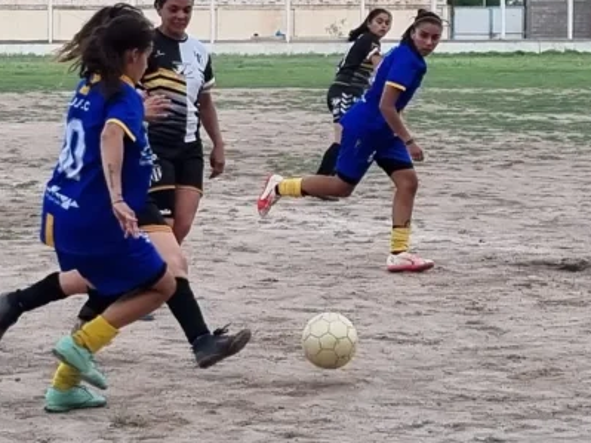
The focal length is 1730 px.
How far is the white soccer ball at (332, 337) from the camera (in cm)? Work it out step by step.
Endpoints: (299, 340), (358, 340)
True size ≈ 24.0 cm
Size in pixels = 358 - 299 = 59 px
Depth = focal length · true size / size in pixels = 1730 · 24.0 / 59 = 703.7 cm
